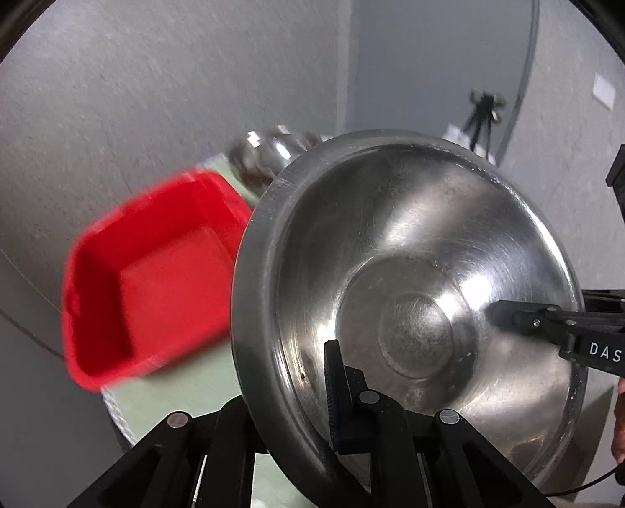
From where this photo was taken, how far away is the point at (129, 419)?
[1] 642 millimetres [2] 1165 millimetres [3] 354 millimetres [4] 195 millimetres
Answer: [4]
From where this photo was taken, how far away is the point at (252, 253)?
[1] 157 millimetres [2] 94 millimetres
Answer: [2]
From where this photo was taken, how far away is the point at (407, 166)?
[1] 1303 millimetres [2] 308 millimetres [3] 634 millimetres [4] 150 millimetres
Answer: [4]
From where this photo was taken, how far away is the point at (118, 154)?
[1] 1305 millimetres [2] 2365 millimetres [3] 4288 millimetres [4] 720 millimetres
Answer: [4]
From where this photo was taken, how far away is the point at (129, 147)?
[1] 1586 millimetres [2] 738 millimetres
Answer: [2]
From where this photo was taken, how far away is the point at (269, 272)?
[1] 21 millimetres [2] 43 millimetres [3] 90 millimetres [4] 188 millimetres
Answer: [3]
